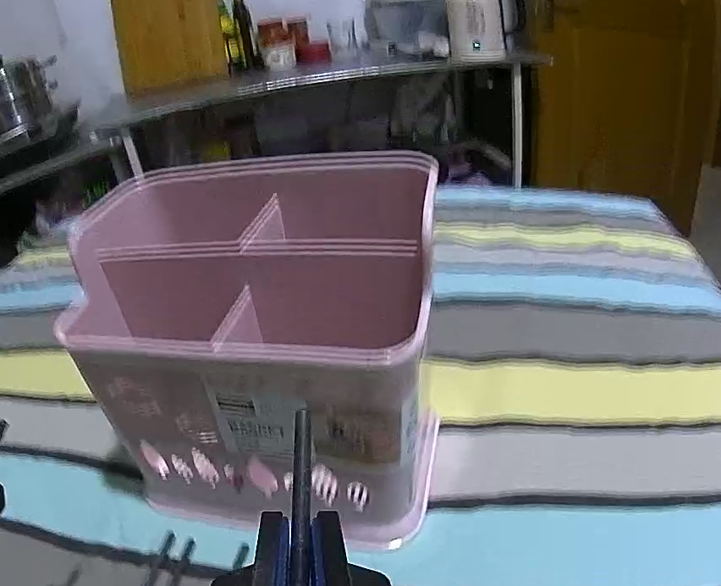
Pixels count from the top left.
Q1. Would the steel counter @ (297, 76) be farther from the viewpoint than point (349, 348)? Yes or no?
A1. yes

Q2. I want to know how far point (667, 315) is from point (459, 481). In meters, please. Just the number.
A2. 0.209

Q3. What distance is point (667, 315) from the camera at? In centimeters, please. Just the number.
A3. 32.5

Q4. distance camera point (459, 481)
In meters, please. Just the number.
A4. 0.237

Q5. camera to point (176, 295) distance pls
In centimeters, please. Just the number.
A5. 21.2

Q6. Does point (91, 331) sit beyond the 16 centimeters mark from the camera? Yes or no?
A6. yes

